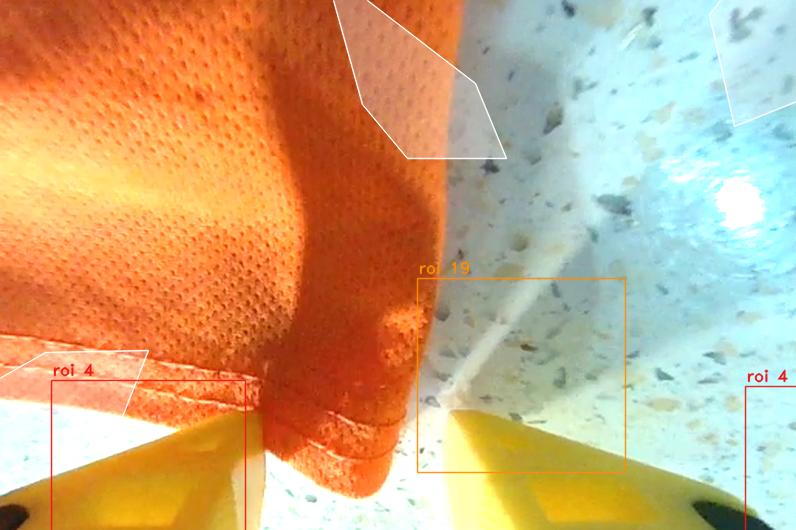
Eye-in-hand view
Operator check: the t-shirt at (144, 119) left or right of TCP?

Pretty sure it's left.

